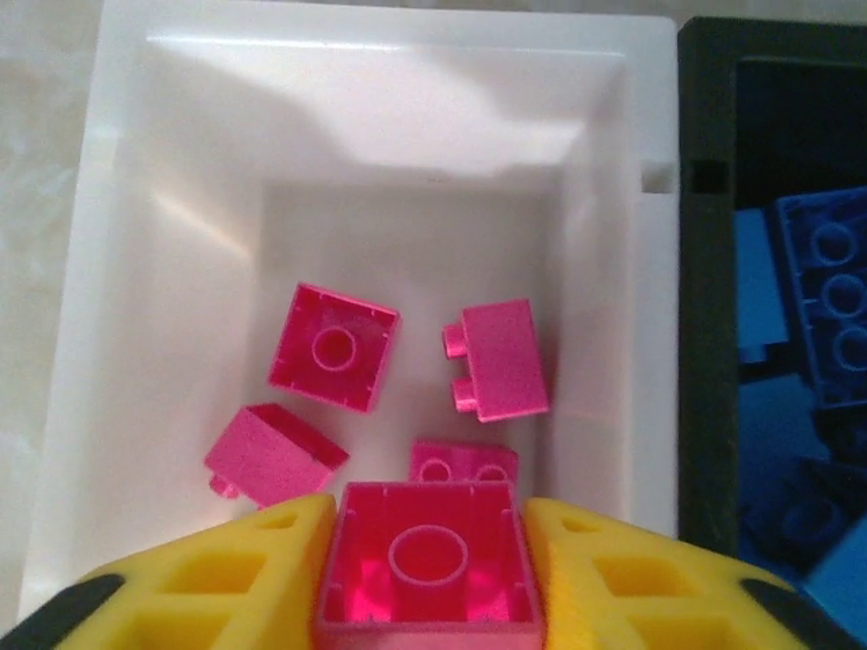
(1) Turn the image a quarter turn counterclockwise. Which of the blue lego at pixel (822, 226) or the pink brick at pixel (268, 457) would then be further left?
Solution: the blue lego
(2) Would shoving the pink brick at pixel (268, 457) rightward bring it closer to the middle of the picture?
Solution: yes
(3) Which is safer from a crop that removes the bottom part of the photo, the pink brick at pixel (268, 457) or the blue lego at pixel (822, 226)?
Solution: the blue lego
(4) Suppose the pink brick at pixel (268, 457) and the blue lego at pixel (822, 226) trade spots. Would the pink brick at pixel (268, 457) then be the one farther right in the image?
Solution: yes
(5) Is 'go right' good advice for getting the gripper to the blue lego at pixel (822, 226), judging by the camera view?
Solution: yes
